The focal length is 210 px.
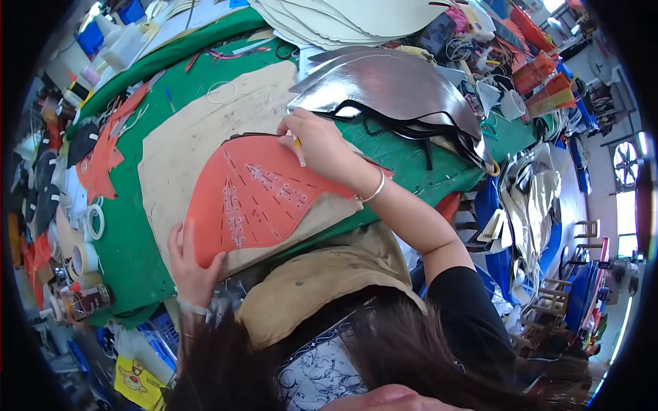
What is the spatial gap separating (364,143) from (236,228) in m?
0.287

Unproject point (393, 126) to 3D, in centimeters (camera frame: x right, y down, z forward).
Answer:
(12.3, -15.7, 37.7)

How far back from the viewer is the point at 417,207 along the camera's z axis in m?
0.273

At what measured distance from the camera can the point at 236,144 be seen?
0.966ft

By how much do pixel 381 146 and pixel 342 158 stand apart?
0.197 meters

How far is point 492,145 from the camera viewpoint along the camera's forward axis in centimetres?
44.4

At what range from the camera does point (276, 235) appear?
0.342m

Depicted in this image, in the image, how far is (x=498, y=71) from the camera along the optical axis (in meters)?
0.443

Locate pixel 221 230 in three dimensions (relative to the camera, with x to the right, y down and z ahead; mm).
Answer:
(-183, 40, 319)

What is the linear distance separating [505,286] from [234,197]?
772 millimetres

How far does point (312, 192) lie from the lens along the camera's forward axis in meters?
0.339

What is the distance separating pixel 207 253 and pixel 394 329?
29.7cm

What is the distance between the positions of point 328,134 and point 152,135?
42.1cm

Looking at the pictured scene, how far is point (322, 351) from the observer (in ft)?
0.515

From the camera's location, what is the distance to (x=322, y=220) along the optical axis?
354 millimetres

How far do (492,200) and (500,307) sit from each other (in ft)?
3.784

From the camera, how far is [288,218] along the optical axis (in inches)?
13.42

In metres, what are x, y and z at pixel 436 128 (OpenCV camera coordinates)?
(0.221, -0.163, 0.376)
